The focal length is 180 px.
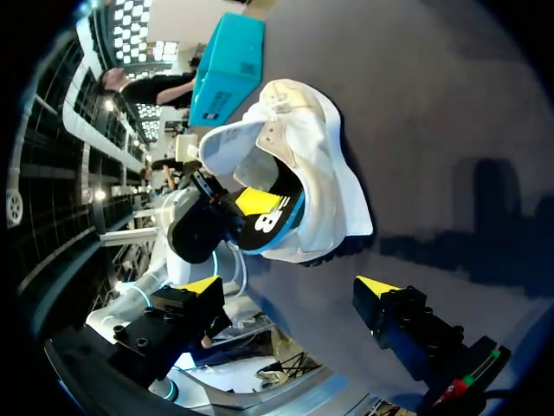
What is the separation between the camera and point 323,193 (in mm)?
170

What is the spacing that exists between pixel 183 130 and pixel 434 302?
8510mm

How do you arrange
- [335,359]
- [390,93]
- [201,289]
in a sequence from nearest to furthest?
[201,289] < [390,93] < [335,359]

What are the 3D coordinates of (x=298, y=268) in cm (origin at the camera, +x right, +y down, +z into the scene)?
(1.7, 10.2, 32.8)

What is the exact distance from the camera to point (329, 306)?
0.268m

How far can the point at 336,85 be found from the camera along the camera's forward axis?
209 mm

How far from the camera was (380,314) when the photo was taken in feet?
0.202

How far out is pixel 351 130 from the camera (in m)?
0.206

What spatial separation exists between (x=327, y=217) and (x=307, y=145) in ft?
0.245

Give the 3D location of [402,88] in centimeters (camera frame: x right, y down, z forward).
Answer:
(12.6, -13.8, 13.8)

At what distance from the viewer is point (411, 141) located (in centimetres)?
14.7

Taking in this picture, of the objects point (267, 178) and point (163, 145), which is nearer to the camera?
point (267, 178)

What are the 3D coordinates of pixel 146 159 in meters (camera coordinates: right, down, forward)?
(-5.788, -2.163, 5.509)

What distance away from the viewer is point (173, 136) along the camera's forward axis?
6.053 meters

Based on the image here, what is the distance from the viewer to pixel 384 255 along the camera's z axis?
0.617ft

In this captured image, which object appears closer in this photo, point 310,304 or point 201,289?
point 201,289

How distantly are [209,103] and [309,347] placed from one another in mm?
702

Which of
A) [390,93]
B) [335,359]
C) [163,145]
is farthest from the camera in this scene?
[163,145]

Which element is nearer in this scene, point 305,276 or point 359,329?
point 359,329

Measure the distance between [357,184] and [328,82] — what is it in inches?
6.58

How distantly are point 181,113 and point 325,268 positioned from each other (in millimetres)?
8510

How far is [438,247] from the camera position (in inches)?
5.28

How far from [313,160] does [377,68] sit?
15.5cm
